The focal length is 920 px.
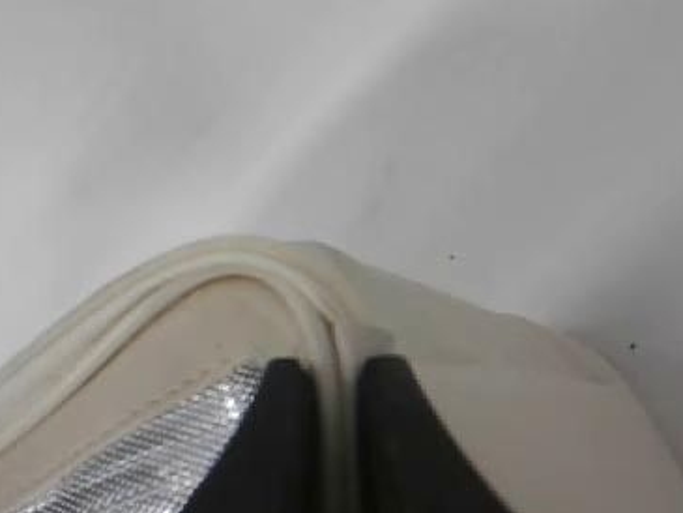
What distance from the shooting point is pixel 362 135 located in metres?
0.278

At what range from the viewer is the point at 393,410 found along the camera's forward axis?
101 millimetres

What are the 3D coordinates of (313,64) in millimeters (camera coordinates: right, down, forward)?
(-9, -61, 292)

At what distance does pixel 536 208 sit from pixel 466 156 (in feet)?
0.087

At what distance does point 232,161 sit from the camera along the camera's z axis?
307 mm

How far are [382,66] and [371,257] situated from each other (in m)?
0.058

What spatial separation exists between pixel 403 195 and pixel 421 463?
7.08 inches

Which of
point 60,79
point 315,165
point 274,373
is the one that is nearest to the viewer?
point 274,373

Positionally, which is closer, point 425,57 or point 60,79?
point 425,57

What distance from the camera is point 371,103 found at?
27.7 centimetres

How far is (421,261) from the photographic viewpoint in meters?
0.260

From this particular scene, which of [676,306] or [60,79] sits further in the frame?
[60,79]

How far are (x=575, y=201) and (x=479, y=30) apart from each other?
5.8cm

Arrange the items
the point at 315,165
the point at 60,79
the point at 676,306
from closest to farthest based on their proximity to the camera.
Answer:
1. the point at 676,306
2. the point at 315,165
3. the point at 60,79

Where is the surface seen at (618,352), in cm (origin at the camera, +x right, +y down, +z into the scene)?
(6.8, 2.4, 22.5)

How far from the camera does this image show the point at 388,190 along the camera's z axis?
27.0 centimetres

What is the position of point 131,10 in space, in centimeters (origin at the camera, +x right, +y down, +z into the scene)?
(-7.9, -9.3, 34.7)

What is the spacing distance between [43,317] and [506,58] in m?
0.205

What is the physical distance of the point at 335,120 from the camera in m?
0.284

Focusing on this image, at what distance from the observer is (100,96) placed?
0.351 m

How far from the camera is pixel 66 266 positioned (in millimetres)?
350

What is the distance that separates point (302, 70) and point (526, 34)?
77mm

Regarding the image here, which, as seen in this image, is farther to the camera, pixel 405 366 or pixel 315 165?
pixel 315 165
